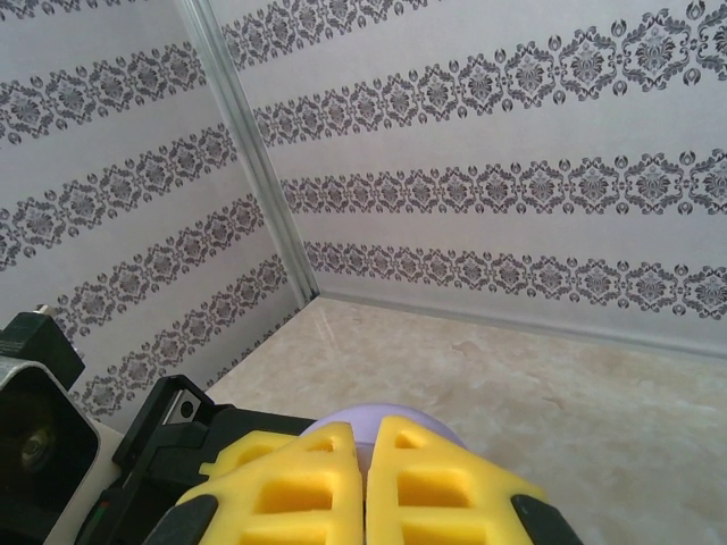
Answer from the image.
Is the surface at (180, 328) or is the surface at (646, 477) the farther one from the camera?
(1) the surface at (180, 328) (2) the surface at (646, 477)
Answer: 1
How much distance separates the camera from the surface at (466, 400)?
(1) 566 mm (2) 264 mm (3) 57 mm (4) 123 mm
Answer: 1
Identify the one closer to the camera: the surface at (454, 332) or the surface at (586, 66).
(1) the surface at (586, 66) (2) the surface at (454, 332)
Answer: 1
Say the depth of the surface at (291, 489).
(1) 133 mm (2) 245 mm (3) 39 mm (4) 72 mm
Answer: 4
